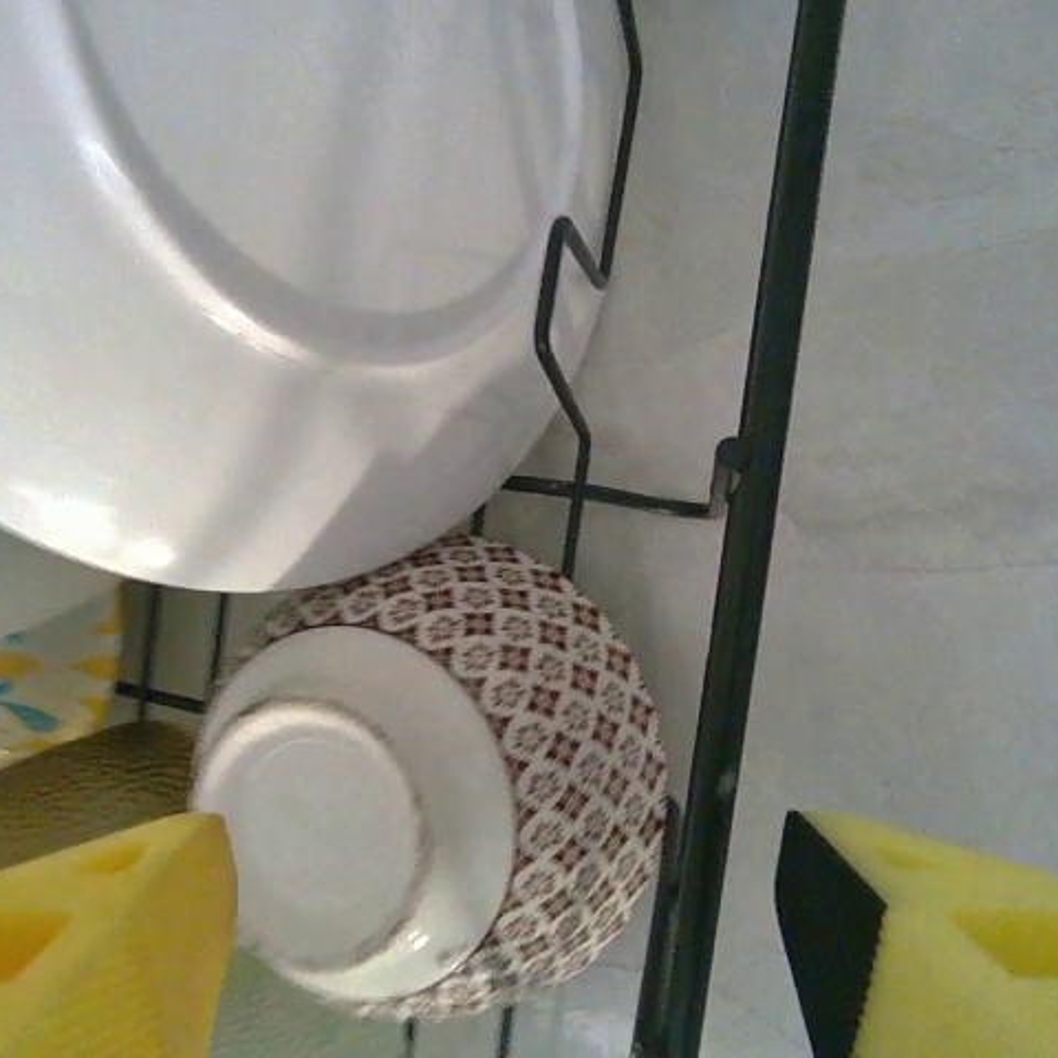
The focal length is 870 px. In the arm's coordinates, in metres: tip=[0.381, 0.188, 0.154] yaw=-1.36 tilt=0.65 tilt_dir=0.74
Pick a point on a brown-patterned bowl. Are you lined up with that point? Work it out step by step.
Brown-patterned bowl: at (547, 728)
Going straight down, the gripper lands at: (696, 712)
Offset right in the picture: about -0.020 m
Offset up in the picture: about 0.003 m
Picture right, in the arm's axes = (cos(yaw), sin(yaw)) = (cos(-1.36), sin(-1.36)) = (0.209, -0.978)
Picture up, in the arm's axes = (-sin(yaw), cos(yaw)) = (0.978, 0.209)
Move = offset right * picture right + offset up * picture up = -0.020 * (0.209, -0.978) + 0.003 * (0.978, 0.209) = (-0.001, 0.020) m
Goal = tip + move = (0.381, 0.188) + (-0.001, 0.020) = (0.380, 0.208) m
Distance to move = sqrt((-0.001)^2 + 0.020^2) = 0.02002 m
Lined up (within 0.02 m)? 0.02002 >= 0.02, so no
